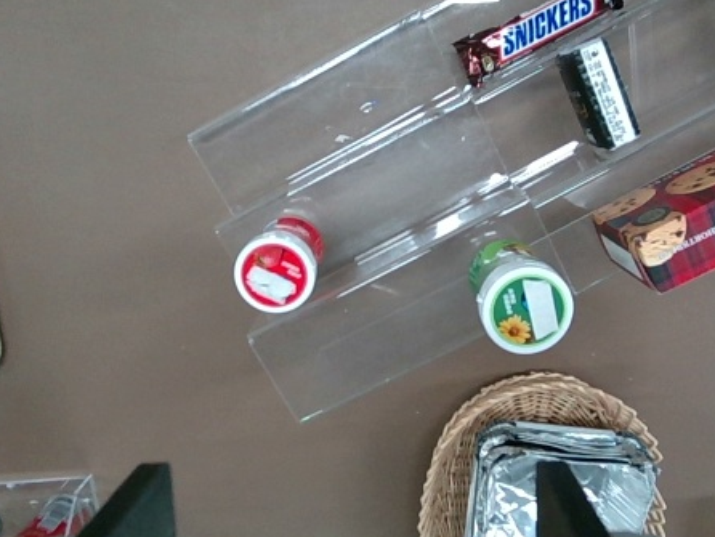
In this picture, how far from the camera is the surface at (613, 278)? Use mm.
587mm
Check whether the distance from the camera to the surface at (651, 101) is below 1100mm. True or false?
true
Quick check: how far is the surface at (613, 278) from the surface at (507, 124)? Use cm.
18cm
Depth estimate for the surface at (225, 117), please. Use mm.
565mm
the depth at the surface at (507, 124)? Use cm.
57cm
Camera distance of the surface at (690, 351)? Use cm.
61cm
